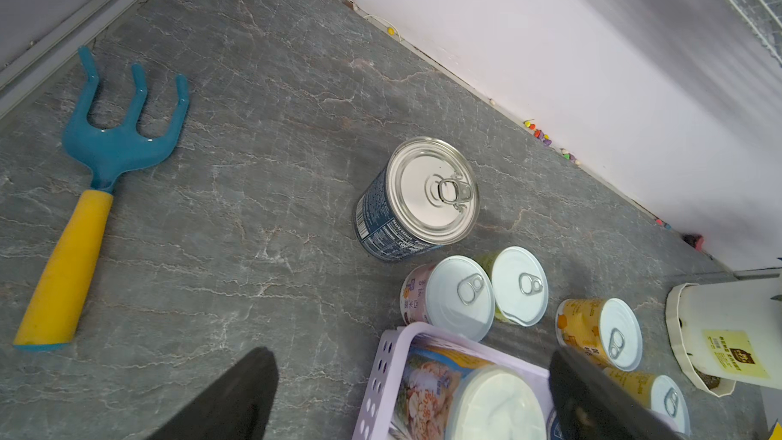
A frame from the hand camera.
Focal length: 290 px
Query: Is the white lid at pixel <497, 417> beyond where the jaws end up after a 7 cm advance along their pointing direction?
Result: No
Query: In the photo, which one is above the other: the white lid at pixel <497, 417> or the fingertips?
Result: In the photo, the fingertips are above the white lid at pixel <497, 417>.
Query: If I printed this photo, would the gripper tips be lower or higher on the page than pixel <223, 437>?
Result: The gripper tips are higher in the photo.
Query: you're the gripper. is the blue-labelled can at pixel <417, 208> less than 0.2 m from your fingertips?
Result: Yes
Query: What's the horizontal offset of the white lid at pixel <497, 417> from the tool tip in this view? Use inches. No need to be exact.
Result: About 2 in to the right.
